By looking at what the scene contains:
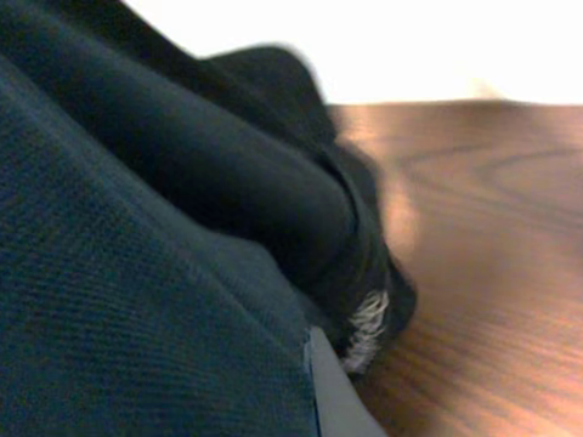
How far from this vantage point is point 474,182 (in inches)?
16.55

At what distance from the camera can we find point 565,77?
39.8 cm

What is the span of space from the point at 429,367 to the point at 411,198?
0.599ft

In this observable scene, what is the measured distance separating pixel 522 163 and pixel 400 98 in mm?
184

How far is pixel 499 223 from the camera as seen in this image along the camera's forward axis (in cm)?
38.5

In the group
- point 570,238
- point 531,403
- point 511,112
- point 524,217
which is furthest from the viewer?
point 511,112

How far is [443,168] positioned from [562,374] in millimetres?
232

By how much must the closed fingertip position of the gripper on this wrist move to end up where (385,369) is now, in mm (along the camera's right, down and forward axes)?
(86, 104, 265)

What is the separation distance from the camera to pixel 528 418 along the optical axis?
297 millimetres

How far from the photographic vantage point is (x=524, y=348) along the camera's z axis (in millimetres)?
322

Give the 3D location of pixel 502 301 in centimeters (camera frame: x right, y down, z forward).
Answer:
(18.8, 7.4, 34.8)

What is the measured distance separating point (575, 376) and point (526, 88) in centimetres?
29.8

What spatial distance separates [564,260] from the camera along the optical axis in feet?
1.126

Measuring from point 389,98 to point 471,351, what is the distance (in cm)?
34.2

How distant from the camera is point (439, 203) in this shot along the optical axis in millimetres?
425

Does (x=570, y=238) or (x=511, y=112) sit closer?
(x=570, y=238)

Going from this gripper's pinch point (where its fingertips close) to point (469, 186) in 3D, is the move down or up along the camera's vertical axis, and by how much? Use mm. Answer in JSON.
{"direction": "up", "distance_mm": 69}

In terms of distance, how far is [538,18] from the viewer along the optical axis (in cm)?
36.2

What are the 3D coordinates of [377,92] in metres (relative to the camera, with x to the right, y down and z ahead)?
(0.116, -0.171, 0.534)

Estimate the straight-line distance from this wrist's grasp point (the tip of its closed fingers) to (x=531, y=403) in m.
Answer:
0.297

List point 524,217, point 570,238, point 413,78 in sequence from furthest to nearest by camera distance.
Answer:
point 413,78 > point 524,217 > point 570,238

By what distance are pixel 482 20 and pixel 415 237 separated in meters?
0.227

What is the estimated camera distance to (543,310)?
33.1cm

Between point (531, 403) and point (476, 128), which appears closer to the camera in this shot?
point (531, 403)

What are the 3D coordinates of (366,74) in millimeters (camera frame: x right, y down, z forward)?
(98, -189, 514)
